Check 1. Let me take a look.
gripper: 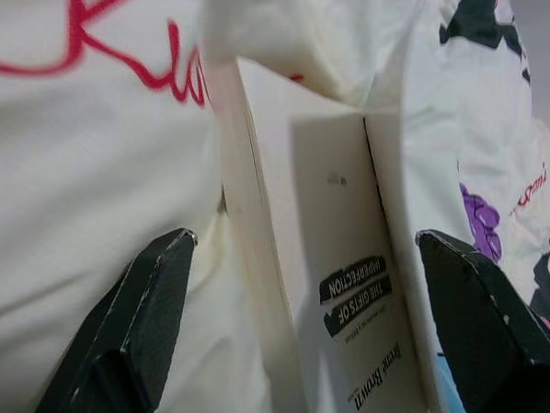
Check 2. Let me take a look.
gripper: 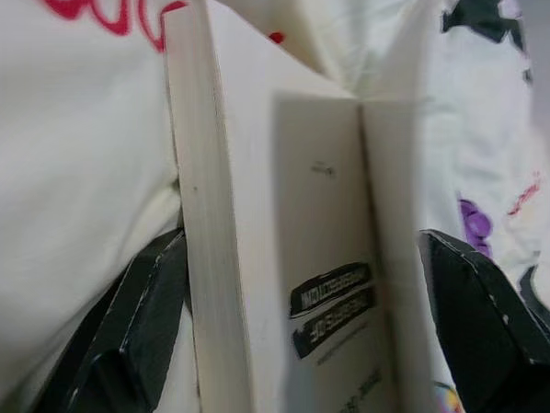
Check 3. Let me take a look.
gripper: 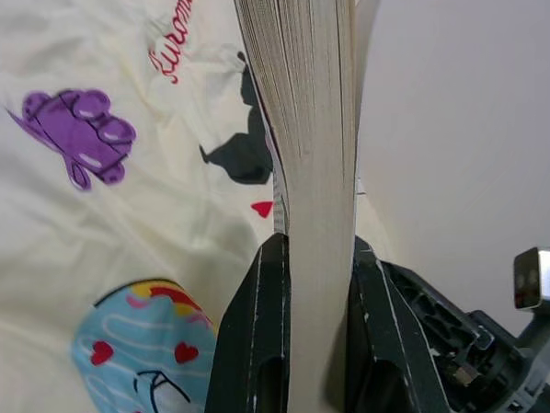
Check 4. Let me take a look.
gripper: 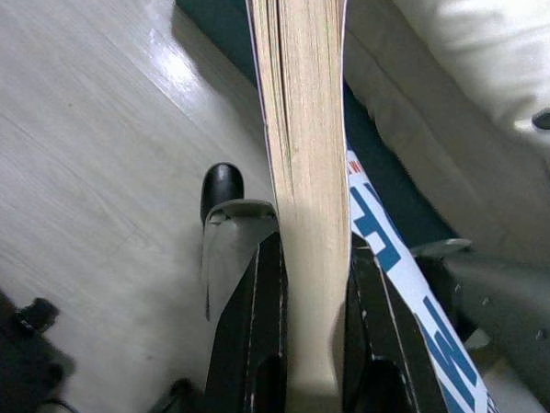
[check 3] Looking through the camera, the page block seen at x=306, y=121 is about 7.8 cm away.
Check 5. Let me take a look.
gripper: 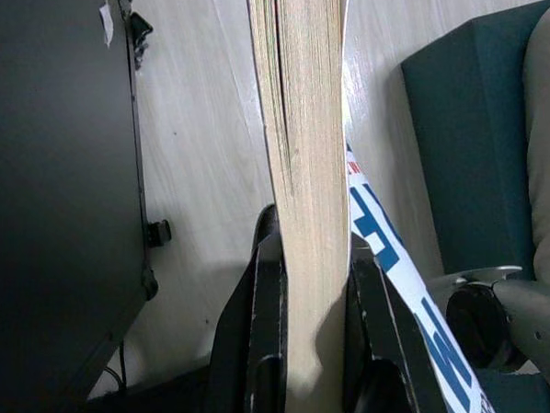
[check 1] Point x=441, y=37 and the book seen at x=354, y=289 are 30.7 cm apart.
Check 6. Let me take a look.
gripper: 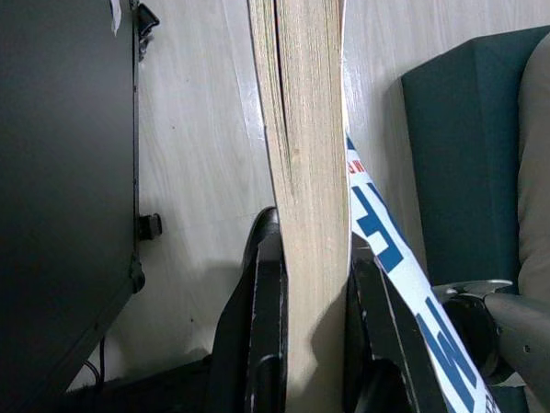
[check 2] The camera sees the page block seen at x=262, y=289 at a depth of 10.0 cm.
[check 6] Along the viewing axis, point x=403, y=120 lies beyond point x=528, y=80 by 23.4 cm.
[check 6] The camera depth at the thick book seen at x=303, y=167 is 8.3 cm.
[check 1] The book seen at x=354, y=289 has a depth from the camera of 15.2 cm.
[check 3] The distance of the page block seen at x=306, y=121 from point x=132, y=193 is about 20.7 cm.
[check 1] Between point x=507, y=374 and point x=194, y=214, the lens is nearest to point x=507, y=374.
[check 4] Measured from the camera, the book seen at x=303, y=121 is 7.8 cm away.
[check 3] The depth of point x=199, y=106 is 40.2 cm.
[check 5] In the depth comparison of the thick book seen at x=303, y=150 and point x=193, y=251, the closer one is the thick book seen at x=303, y=150.
